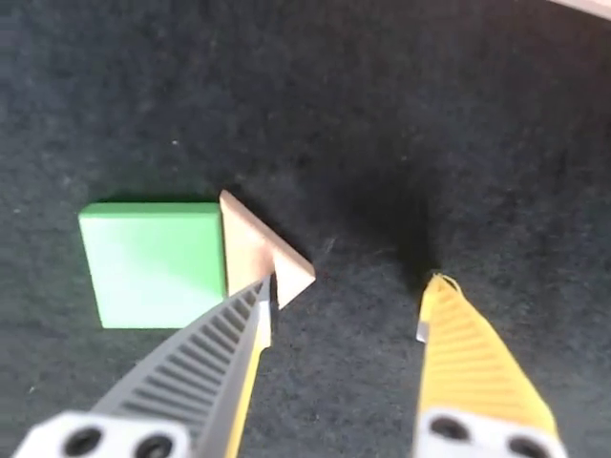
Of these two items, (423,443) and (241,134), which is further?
(241,134)

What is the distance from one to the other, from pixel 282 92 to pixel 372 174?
31 millimetres

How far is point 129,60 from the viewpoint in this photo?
0.330ft

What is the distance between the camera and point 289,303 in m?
0.128

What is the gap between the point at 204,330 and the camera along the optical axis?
0.102 metres

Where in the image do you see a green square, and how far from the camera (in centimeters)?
[154,262], 11.4 centimeters

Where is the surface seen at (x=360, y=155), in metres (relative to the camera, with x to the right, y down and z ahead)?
(0.017, -0.017, 0.110)

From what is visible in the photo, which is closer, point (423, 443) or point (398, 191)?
point (423, 443)

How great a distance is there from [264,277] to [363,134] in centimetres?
4.6

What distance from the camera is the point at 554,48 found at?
0.101 meters

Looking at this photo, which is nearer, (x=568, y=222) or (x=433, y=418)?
(x=433, y=418)

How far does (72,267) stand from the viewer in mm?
123

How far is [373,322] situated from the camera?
13.1 cm

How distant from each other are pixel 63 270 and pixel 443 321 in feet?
0.338

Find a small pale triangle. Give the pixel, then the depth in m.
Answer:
[260,256], 0.117 m

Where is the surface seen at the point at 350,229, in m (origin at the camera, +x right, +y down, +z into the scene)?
(0.015, 0.002, 0.118)

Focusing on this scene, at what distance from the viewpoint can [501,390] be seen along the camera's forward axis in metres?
0.083

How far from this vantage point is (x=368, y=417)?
0.481ft

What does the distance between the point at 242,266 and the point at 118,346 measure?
0.050 meters
